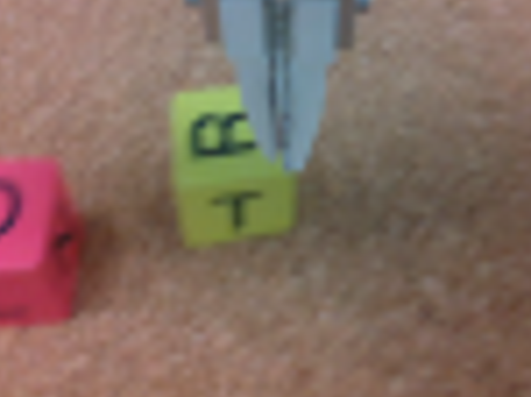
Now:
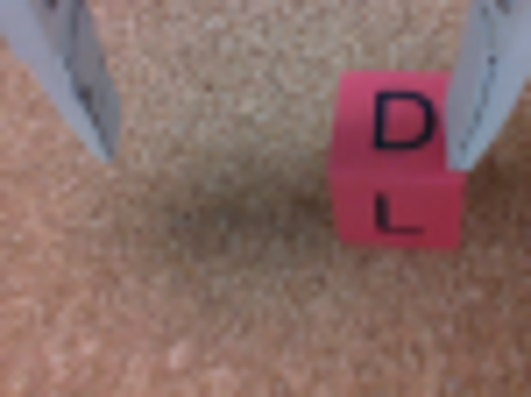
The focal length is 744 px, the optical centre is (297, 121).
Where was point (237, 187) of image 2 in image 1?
out of view
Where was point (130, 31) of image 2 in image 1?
out of view
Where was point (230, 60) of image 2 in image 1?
out of view
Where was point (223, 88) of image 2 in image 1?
out of view
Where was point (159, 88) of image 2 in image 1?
out of view
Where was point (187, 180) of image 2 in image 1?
out of view
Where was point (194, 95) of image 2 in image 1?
out of view
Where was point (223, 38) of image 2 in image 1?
out of view
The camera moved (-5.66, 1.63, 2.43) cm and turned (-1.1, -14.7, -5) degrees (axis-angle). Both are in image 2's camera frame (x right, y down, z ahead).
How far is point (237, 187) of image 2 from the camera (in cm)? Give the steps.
Match in image 1: out of view, so can't triangulate
Depth ≈ 23.0 cm
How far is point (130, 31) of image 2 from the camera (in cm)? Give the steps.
Match in image 1: out of view, so can't triangulate
Depth ≈ 27.6 cm
